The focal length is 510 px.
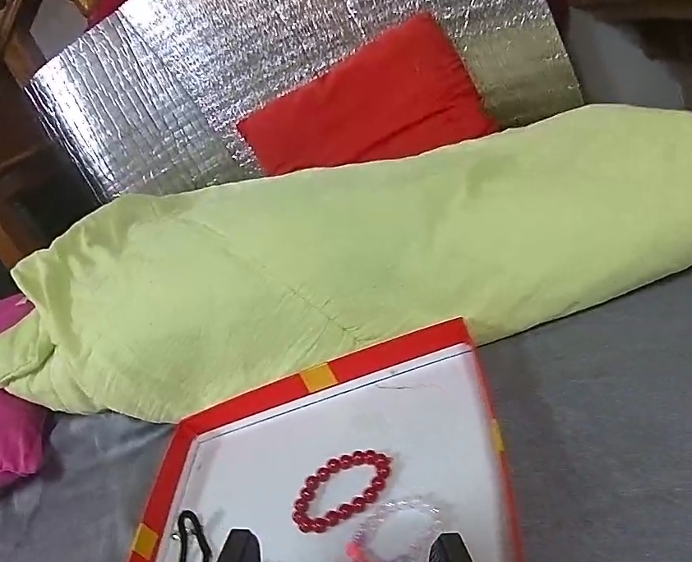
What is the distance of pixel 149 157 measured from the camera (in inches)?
38.88

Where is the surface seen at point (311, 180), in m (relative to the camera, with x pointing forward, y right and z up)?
(0.501, -0.034, 0.102)

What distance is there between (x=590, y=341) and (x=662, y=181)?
141 mm

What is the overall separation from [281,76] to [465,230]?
2.188 feet

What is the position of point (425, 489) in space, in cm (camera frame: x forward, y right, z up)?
(27.5, 4.7, -12.0)

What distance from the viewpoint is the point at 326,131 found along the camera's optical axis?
2.861ft

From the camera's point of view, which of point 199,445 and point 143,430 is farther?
point 143,430

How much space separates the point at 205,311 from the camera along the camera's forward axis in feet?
1.415

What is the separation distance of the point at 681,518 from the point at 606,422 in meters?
0.081

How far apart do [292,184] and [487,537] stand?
0.377 m

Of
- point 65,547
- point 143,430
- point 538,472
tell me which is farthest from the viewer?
point 143,430

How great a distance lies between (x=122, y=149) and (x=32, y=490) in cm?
70.8

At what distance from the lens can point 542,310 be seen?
35.9 cm

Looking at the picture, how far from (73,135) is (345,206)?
2.772 ft

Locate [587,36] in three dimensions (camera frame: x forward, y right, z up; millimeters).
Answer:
(823, 450, 505)

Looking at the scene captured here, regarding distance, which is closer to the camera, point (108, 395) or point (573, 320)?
point (573, 320)

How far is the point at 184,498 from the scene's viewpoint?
1.233ft

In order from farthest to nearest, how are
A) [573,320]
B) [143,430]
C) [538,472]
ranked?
[143,430], [573,320], [538,472]

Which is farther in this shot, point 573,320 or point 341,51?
point 341,51

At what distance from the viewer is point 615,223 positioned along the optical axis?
1.110 feet

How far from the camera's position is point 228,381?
449mm

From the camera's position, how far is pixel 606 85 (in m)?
0.851

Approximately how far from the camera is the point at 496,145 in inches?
18.43
